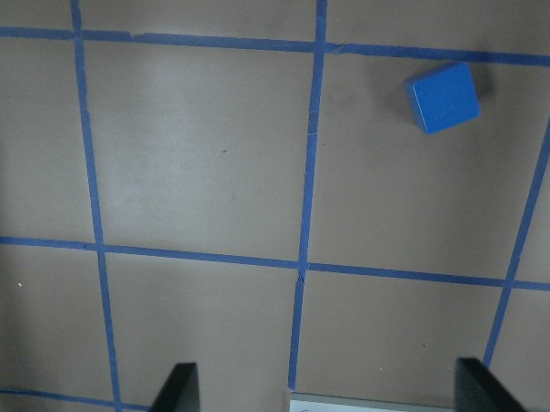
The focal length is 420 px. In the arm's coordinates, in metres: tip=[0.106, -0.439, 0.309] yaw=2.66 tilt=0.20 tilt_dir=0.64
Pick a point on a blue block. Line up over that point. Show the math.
Blue block: at (441, 94)
Spot straight below the gripper: (328, 188)
Gap right in the picture ≈ 0.099 m
Gap up in the picture ≈ 0.097 m
Picture right, in the arm's axes = (cos(yaw), sin(yaw)) = (cos(2.66), sin(2.66)) = (-0.886, 0.463)
Picture up, in the arm's axes = (-sin(yaw), cos(yaw)) = (-0.463, -0.886)
Move = gap right × picture right + gap up × picture up = 0.099 × (-0.886, 0.463) + 0.097 × (-0.463, -0.886) = (-0.133, -0.040) m
Target = tip + move = (0.106, -0.439) + (-0.133, -0.040) = (-0.027, -0.479) m
Length of the move = √((-0.133)² + (-0.040)²) = 0.139 m
Lined up before moving (within 0.02 m)? 0.139 ≥ 0.02, so no
